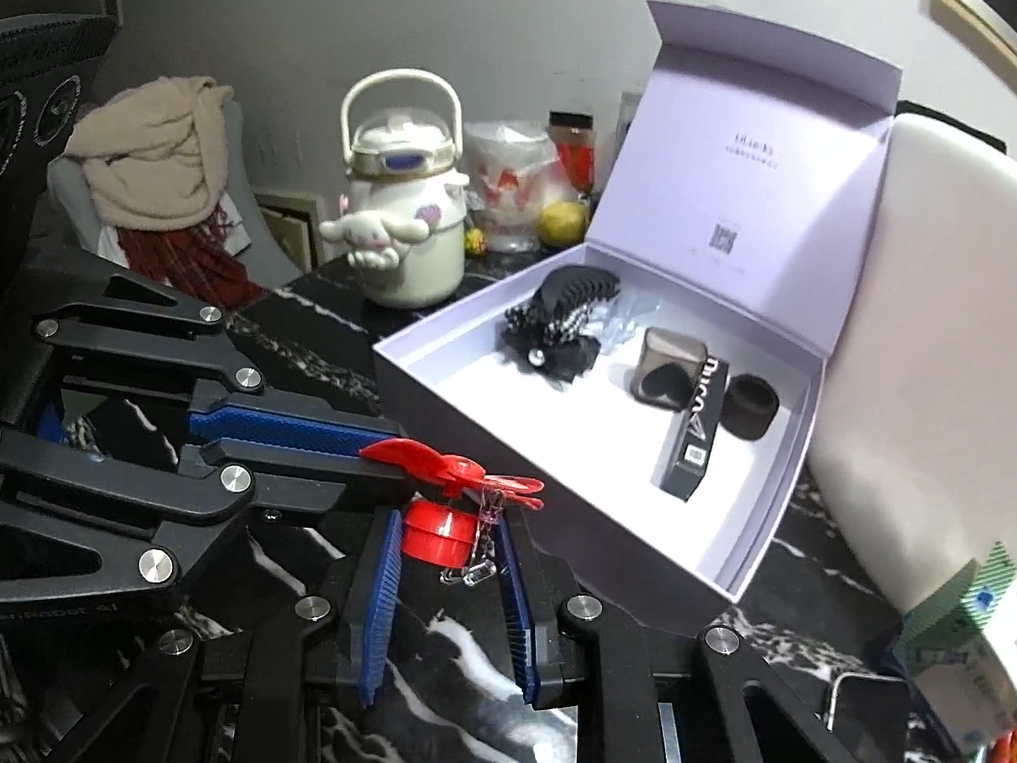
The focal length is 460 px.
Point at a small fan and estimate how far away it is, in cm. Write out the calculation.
Pixel: (447, 536)
Edge pixels: (424, 561), (458, 455)
Size in the image = √((458 - 424)² + (561 - 455)²) = 111 px
Physical size ≈ 2.9 cm
Distance = focal length × physical size / size in the image = 460 × 2.9 / 111 = 12.0 cm
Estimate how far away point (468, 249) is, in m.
0.462
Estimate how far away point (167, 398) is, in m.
0.112
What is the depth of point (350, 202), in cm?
33.4
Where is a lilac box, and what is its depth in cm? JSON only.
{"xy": [737, 205], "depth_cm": 27.6}
